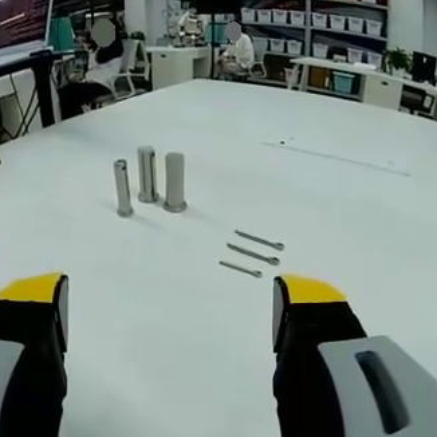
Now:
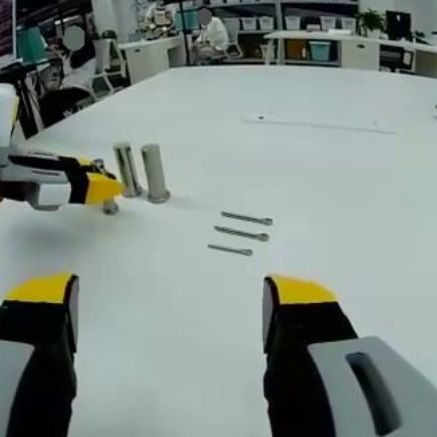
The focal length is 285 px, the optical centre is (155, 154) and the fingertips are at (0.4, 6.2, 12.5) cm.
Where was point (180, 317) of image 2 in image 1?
[186, 327]
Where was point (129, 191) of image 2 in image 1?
[146, 196]
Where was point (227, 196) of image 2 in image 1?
[241, 215]
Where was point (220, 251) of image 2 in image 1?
[231, 269]
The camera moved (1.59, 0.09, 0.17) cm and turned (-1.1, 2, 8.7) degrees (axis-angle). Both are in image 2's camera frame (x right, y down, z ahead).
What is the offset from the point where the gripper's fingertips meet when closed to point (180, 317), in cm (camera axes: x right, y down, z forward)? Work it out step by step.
Same point in image 1: (186, 327)
Lens distortion: too large to triangulate
Depth by eye ~ 17.8 cm
Right of the camera ~ 1.8 cm
Down from the camera ~ 11.6 cm
From the fingertips = (right, down, depth) - fingertips = (1.8, 11.6, 17.8) - (0.4, 6.2, 12.5) = (1.4, 5.4, 5.3) cm
Would closing now pinch that exact spot? no
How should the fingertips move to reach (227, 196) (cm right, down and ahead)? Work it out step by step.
Same point in image 1: (241, 215)
Lens distortion: too large to triangulate
Depth by eye ~ 30.3 cm
Right of the camera ~ 7.9 cm
Down from the camera ~ 4.6 cm
From the fingertips = (right, down, depth) - fingertips = (7.9, 4.6, 30.3) - (0.4, 6.2, 12.5) = (7.5, -1.6, 17.8) cm
Would closing now pinch that exact spot? no
